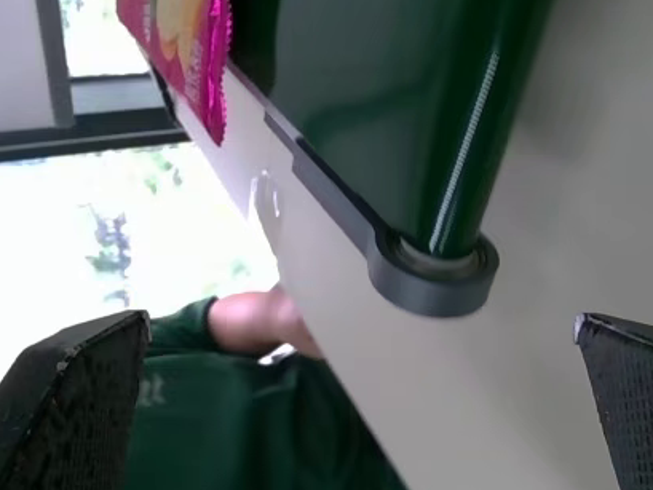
Checking the surface at 99,327 against the surface at 352,197, the farther from the camera turns out to be the surface at 352,197.
The range from the camera to the surface at 173,377 is 77 cm.
The distance from the camera to the surface at 15,367 is 7 cm.
